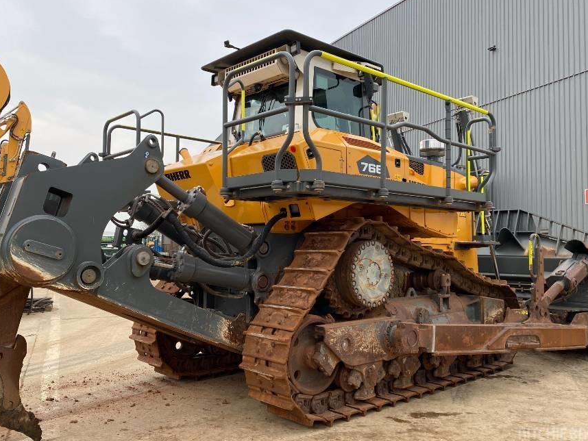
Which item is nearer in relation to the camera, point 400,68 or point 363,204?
point 363,204

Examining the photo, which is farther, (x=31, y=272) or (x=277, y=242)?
(x=277, y=242)

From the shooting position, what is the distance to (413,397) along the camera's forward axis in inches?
227

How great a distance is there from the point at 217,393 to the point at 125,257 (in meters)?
2.34

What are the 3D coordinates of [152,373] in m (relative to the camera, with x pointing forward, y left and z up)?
(6.88, 1.68, -1.82)

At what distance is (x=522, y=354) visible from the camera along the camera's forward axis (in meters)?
8.04

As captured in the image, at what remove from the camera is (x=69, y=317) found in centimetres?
1220

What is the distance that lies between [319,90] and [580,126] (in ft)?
50.0

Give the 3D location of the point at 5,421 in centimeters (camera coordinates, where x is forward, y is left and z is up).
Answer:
(434, 215, -150)

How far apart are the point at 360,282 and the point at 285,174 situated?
1303 millimetres

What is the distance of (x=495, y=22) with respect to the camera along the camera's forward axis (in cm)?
2061

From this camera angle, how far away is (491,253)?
7649 millimetres

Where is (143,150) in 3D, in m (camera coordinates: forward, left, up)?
(4.35, 1.14, 0.53)

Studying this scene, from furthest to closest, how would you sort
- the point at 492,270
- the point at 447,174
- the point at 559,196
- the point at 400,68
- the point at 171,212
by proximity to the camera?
1. the point at 400,68
2. the point at 559,196
3. the point at 492,270
4. the point at 447,174
5. the point at 171,212

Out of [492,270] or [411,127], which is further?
[492,270]

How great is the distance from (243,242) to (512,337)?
10.00ft

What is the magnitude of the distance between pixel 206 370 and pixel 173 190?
269cm

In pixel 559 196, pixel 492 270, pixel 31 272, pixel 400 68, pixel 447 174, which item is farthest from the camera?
pixel 400 68

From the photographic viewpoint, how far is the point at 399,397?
5.52 metres

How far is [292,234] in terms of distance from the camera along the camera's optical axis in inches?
228

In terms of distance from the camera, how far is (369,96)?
6224mm

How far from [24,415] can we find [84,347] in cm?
432

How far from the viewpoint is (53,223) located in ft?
12.7
